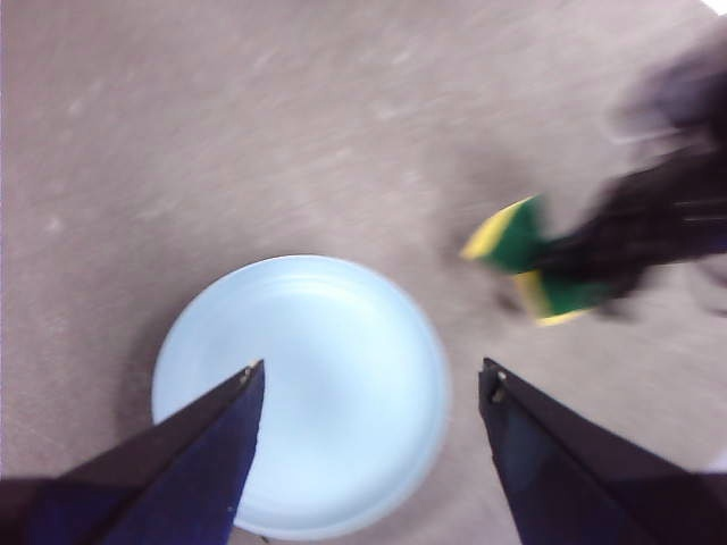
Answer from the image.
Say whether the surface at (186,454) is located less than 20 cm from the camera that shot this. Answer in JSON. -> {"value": true}
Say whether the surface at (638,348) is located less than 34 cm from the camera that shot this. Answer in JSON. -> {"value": false}
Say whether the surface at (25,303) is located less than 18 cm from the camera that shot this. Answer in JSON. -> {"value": false}
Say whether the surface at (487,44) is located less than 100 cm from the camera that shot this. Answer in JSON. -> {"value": true}
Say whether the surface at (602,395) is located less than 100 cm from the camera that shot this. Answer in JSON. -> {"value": true}
